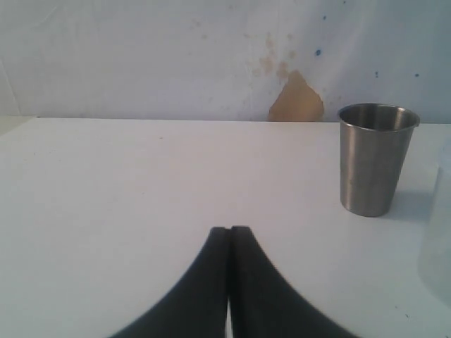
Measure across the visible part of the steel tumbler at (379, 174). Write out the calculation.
True span ≈ 14.4 cm
Edge pixels: (379, 103), (379, 216)
Span in the image = 216 − 103 = 113 px
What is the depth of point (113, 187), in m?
0.516
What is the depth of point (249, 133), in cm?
68.3
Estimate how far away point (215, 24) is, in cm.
65.7
